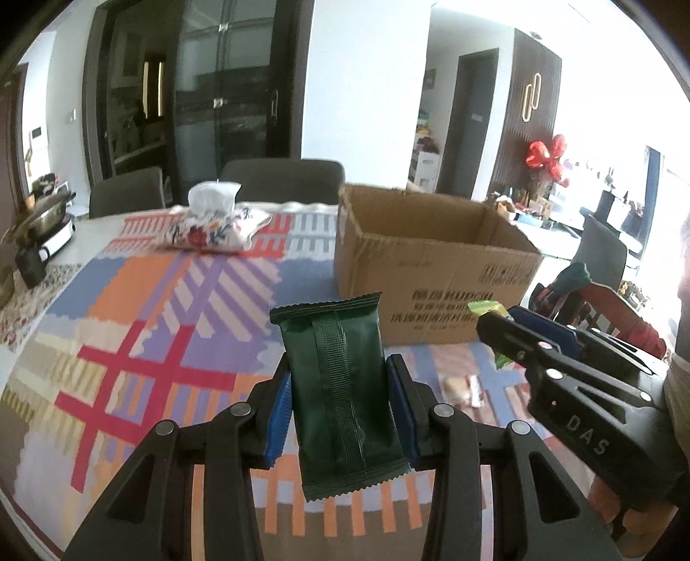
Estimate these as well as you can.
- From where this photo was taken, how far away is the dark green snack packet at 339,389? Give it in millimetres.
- 105 mm
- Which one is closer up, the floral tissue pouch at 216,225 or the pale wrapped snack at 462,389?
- The pale wrapped snack
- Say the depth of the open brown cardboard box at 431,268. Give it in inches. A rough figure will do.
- 10 in
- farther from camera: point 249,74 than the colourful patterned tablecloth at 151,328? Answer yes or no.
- Yes
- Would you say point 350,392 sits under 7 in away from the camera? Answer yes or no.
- Yes
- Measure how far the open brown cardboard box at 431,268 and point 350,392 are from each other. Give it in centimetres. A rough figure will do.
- 17 cm
